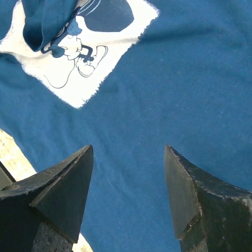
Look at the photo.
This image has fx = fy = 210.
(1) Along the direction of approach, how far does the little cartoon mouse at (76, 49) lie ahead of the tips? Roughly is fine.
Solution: Around 16 centimetres forward.
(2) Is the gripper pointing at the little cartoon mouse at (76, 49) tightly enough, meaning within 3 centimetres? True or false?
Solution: False.
